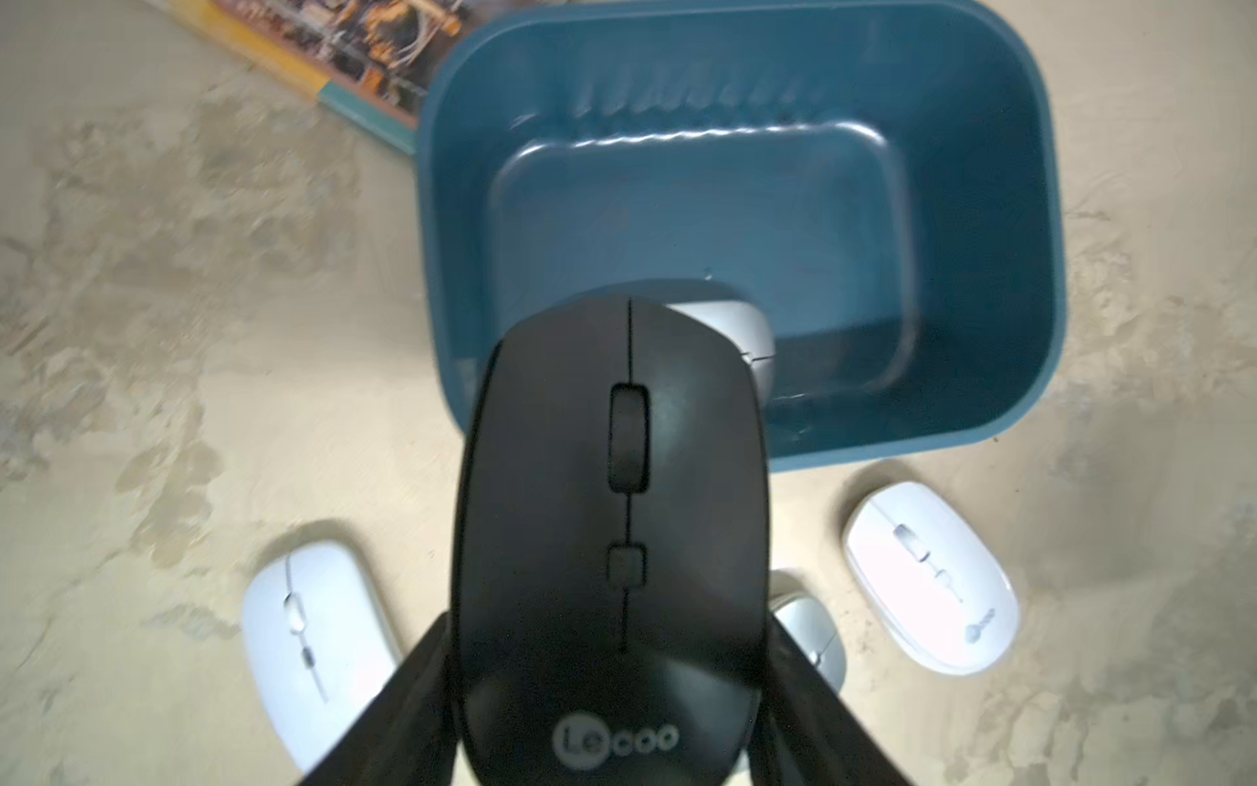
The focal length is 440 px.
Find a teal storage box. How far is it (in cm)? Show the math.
Position in the image: (1047, 204)
Endpoints: (421, 236), (1061, 236)
Size in the image = 1061 - 421 = 640 px
Actual size: about 24.5 cm
Distance = focal length * actual size / size in the image = 440 * 24.5 / 640 = 16.8 cm
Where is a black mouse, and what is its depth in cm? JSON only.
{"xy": [612, 517], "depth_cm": 7.0}
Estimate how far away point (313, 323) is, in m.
0.206
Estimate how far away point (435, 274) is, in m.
0.146
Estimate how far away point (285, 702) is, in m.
0.184
